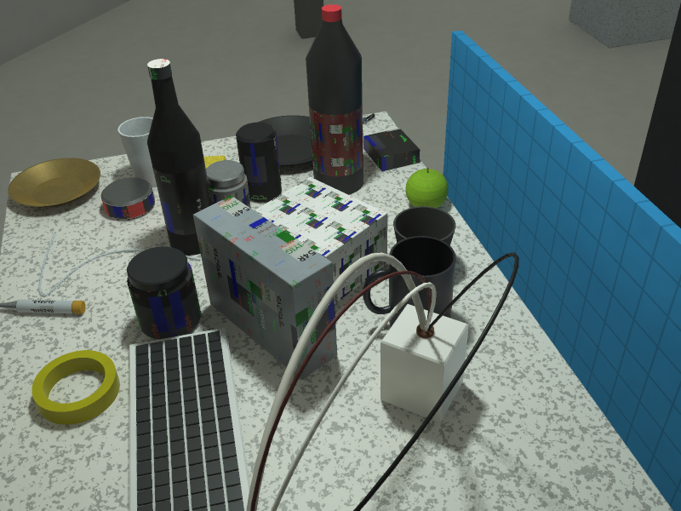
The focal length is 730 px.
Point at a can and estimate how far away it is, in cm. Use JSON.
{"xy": [260, 160], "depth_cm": 119.9}
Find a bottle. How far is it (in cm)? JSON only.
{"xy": [335, 105], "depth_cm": 115.3}
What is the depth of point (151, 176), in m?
1.285
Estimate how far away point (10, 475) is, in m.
0.837
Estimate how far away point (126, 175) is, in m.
1.339
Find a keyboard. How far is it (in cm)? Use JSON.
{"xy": [185, 426], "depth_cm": 86.5}
